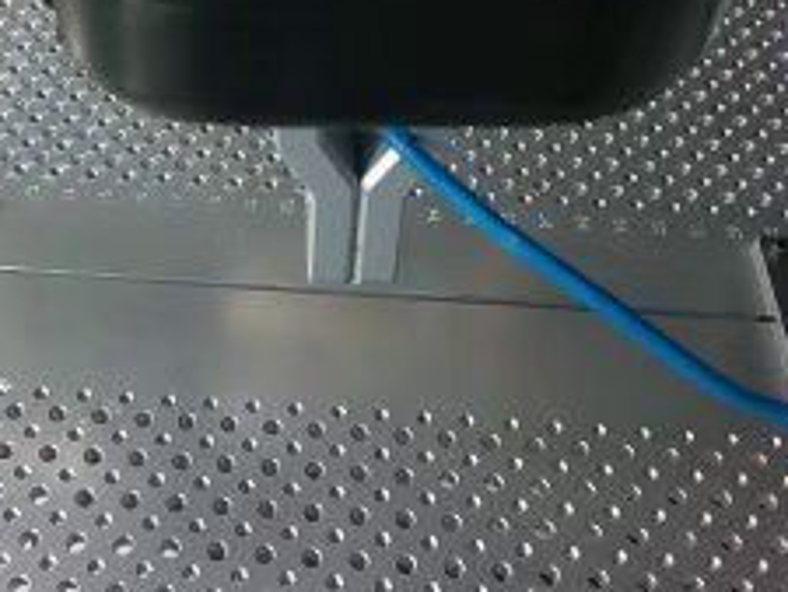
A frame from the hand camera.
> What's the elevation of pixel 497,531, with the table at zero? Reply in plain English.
Measured up from the table, pixel 497,531 is at 0 millimetres.
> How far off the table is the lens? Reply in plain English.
The camera is 439 millimetres above the table.
